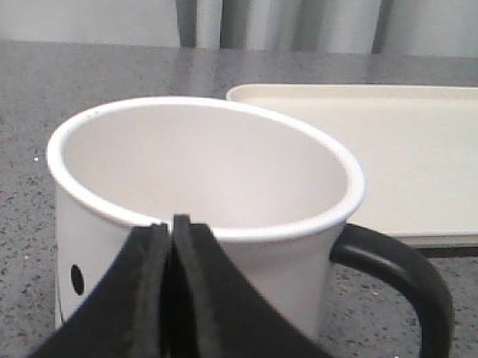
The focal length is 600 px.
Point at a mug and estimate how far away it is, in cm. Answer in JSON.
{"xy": [274, 186], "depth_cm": 21.2}
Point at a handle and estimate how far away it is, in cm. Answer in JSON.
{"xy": [372, 253], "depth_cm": 15.9}
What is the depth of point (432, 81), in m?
0.571
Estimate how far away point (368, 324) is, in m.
0.245
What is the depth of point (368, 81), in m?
0.559
